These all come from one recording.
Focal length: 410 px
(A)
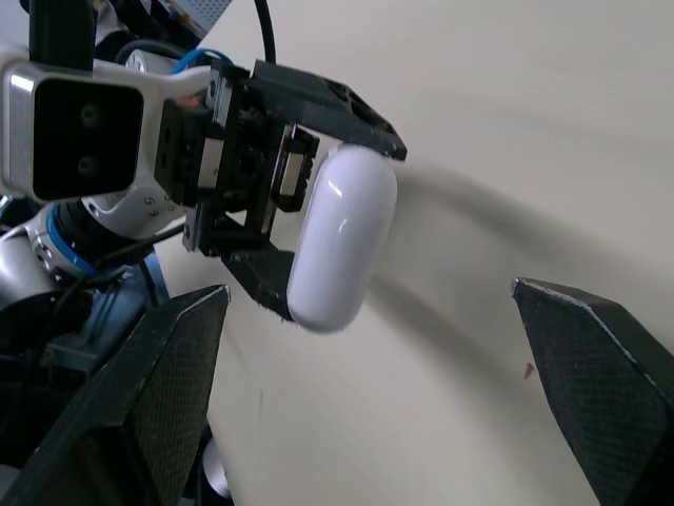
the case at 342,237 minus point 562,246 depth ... -8.1cm
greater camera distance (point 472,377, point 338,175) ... Point 472,377
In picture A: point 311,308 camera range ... 11.0cm
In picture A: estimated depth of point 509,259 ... 19.6cm
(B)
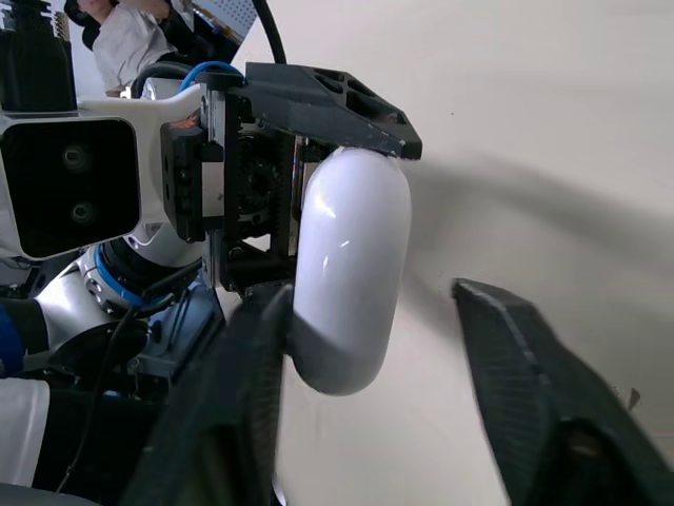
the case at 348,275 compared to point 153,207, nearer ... The case at 348,275
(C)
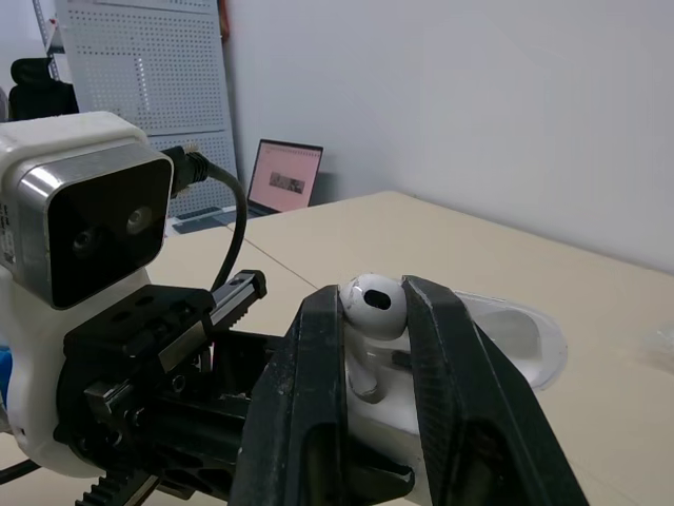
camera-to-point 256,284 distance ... 17.3cm
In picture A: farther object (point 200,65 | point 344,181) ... Point 200,65
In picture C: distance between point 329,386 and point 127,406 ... 7.9cm
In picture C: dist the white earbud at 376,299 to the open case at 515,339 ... 3.6cm
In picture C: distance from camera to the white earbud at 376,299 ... 9.4cm
